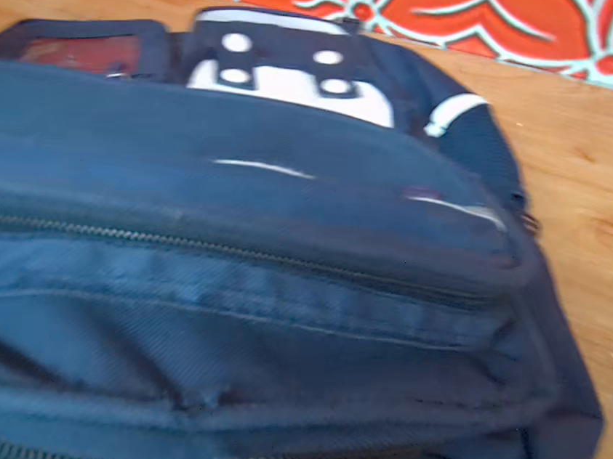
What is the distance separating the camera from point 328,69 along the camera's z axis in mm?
399

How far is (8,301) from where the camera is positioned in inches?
3.88

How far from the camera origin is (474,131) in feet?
1.193

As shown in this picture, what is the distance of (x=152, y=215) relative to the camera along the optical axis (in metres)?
0.105

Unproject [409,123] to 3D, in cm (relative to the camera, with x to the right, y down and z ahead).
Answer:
(6.8, -6.7, 35.9)

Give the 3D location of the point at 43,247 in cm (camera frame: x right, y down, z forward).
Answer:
(-5.9, 0.4, 10.2)

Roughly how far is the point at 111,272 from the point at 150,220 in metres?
0.014

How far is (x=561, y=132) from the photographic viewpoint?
1.395 feet

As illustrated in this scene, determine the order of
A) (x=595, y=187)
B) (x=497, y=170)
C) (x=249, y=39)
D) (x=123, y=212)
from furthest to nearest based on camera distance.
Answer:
(x=249, y=39) → (x=595, y=187) → (x=497, y=170) → (x=123, y=212)

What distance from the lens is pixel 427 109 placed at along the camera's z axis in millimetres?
376

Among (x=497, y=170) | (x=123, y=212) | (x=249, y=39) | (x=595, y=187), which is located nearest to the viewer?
(x=123, y=212)

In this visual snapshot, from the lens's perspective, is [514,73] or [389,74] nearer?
[389,74]

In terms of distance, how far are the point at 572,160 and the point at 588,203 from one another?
1.64 inches

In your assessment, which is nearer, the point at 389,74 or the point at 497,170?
the point at 497,170

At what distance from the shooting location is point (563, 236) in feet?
1.168

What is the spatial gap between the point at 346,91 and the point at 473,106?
0.292 feet

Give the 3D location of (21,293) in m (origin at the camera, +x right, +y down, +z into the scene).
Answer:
(-0.063, 0.013, 0.099)

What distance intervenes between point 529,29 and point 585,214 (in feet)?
0.670

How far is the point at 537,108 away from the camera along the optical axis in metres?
0.445

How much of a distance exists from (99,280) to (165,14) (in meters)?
0.524

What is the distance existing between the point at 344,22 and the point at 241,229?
0.501m

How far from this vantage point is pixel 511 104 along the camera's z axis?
1.467ft

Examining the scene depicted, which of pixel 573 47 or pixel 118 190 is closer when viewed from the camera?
pixel 118 190
